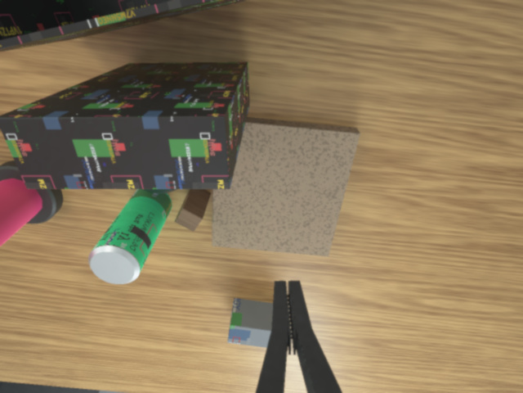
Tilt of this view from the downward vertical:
31°
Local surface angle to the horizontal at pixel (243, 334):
0°
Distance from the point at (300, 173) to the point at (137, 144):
238 mm
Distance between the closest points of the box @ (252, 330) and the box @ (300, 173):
124 mm
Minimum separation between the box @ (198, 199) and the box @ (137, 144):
103 mm
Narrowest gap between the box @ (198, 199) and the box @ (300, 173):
5 mm
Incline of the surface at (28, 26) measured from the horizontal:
90°
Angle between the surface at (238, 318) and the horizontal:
90°
